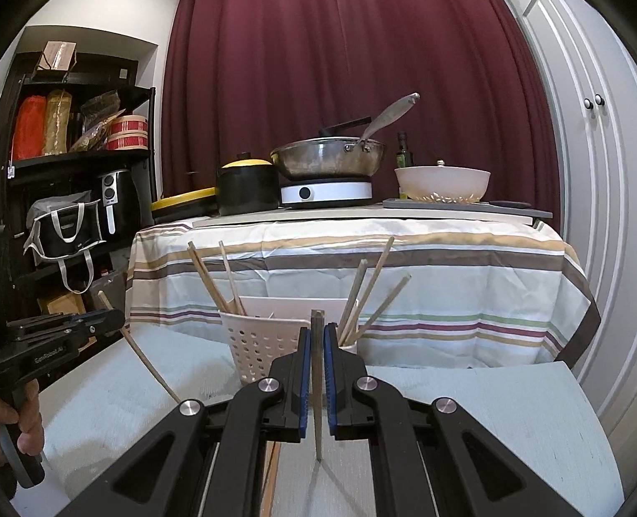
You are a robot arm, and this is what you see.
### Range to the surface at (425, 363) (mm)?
Its depth is about 468 millimetres.

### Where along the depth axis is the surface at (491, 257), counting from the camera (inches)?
It's roughly 15.2 inches from the lens.

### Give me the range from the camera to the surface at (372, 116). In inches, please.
Around 34.2 inches.

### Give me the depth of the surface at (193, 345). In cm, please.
Estimated at 49.8 centimetres.

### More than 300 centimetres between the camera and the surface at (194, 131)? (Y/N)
N

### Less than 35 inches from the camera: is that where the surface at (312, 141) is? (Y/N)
Y

